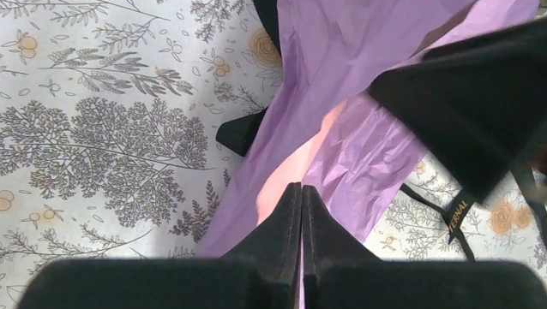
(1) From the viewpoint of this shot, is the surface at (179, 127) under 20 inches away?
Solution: Yes.
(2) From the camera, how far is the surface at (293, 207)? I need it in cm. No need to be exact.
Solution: Around 12 centimeters.
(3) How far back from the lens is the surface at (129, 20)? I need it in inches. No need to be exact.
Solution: Around 12 inches.
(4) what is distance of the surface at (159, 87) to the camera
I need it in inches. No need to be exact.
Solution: Around 13 inches.
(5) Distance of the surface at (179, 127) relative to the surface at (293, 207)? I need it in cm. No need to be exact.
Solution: Around 23 centimeters.
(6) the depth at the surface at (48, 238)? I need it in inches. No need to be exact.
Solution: Around 12 inches.
